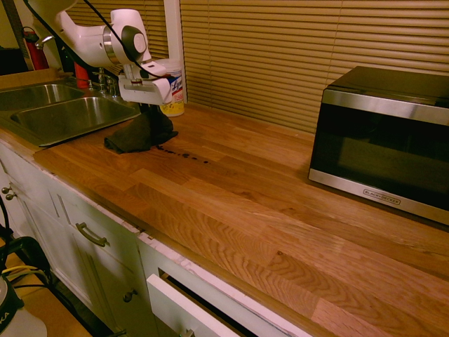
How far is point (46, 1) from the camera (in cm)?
48.5
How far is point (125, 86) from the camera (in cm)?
86.4
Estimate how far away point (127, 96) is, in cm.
87.9
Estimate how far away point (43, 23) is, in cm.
56.9
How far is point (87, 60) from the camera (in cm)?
68.6
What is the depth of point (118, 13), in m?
0.698
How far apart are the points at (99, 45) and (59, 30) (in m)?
0.087
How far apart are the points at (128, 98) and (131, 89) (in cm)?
4.0
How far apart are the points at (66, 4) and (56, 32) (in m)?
0.131
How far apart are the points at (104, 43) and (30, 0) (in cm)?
16.7
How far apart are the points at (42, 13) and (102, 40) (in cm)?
13.8
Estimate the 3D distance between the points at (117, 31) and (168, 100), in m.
0.212
